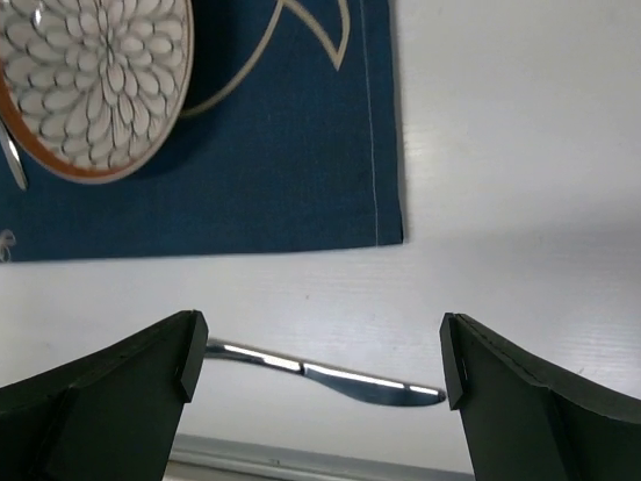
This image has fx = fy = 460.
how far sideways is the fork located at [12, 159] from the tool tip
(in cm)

30.3 cm left.

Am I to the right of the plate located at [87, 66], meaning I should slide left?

Yes.

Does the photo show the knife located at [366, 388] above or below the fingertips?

Below.

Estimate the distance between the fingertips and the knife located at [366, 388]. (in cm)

21.5 cm.

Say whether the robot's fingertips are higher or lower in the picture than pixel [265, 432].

Higher.

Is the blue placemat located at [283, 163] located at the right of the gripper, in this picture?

No.

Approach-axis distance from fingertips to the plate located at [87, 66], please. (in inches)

10.7 in.

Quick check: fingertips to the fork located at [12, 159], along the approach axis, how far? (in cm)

26.4 cm.

